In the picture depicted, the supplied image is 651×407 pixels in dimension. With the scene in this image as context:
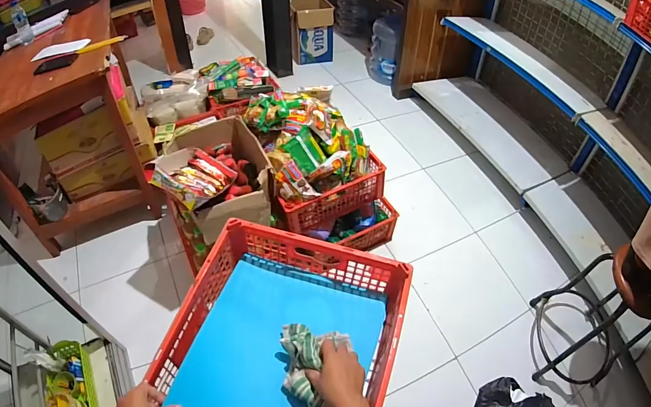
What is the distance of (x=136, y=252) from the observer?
1384 millimetres

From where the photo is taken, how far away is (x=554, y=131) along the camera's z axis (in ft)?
5.641

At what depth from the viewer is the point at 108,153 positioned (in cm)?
123.1

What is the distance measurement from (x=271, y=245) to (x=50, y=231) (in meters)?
1.171

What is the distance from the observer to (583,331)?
1151 mm

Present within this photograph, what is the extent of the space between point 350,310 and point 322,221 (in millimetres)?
579

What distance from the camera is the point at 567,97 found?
4.265 feet

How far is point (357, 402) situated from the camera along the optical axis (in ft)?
1.539

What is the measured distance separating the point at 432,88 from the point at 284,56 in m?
0.867

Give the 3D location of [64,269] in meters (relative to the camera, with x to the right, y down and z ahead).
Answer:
(-1.097, 0.259, 1.303)

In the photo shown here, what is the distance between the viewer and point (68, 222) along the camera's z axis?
129.9 centimetres

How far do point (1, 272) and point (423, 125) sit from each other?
7.619 ft

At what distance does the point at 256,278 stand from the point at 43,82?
3.151ft

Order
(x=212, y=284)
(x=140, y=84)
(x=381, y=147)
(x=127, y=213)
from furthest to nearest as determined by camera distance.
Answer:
(x=140, y=84), (x=381, y=147), (x=127, y=213), (x=212, y=284)

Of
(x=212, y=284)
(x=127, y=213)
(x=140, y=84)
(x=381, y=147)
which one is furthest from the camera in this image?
(x=140, y=84)

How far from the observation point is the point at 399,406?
3.328 ft

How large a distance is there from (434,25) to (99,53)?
64.90 inches

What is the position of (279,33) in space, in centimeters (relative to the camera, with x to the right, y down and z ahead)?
(-23.1, -97.1, 199.6)

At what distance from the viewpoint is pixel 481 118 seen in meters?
1.828

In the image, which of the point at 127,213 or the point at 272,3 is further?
the point at 272,3

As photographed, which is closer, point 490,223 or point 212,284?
point 212,284

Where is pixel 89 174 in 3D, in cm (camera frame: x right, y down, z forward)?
(-91.6, -13.5, 127.1)

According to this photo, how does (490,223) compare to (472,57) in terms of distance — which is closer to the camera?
(490,223)
